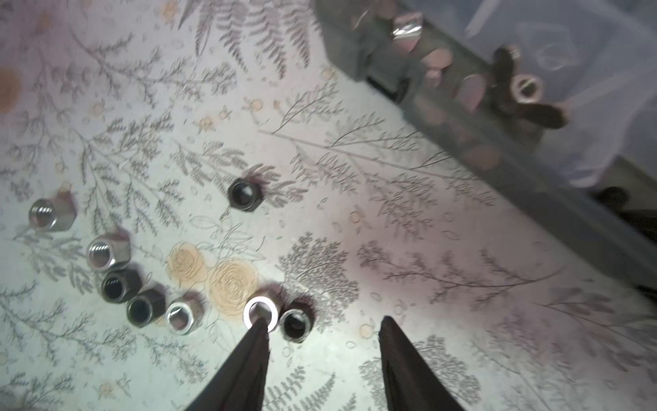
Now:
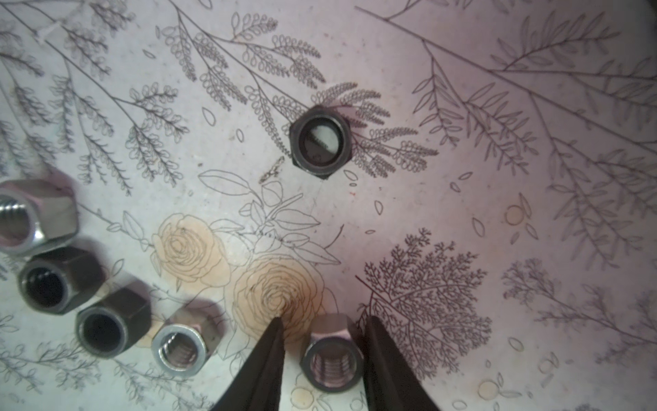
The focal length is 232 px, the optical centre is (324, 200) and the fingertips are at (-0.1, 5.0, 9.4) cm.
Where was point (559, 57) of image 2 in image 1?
[358, 135]
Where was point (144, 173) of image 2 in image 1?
[163, 223]
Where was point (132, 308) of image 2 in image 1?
[155, 296]
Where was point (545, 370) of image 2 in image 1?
[399, 312]
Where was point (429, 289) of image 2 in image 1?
[317, 267]
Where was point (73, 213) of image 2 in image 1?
[128, 249]
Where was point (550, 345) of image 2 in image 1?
[397, 294]
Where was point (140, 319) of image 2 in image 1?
[159, 304]
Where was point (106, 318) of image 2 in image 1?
[141, 302]
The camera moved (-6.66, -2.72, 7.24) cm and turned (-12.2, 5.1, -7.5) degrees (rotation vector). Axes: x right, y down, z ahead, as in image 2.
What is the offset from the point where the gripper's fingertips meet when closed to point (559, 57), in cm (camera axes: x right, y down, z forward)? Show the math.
In image 1: (358, 135)
Lens distortion: small
Without the rotation = (358, 135) rotated by (12.2, -5.1, 7.5) degrees = (351, 83)
Shift in x = 351 − 559 = -208 px
Pixels from centre = 351 − 324 = 27 px
Depth = (focal length × move right − pixels from centre × move ahead) ÷ shift = (232 × (-6.66) − 27 × 7.24) ÷ (-208) = (-1545.12 − 195.48) ÷ (-208) = -1740.6 ÷ (-208) = 8.4 cm
Right of the camera ≈ 8.5 cm
Down from the camera ≈ -4.9 cm
From the fingertips = (right, down, depth) − fingertips = (8.5, -4.9, 8.4) − (-0.1, 5.0, 9.4) = (8.6, -9.9, -1.0) cm
Would closing now pinch that exact spot? no
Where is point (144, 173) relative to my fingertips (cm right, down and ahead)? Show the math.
In image 1: (163, 223)
Lens distortion: small, but non-square pixels can throw off triangulation
Estimated depth ≈ 9.1 cm
Right of the camera = (x − centre x) × depth ÷ focal length = (144 − 324) × 9.1 ÷ 232 = -7.1 cm
Down from the camera = (y − centre y) × depth ÷ focal length = (173 − 200) × 9.1 ÷ 232 = -1.1 cm
From the fingertips = (right, down, depth) − fingertips = (-7.1, -1.1, 9.1) − (-0.1, 5.0, 9.4) = (-7.0, -6.1, -0.3) cm
Would closing now pinch that exact spot? no
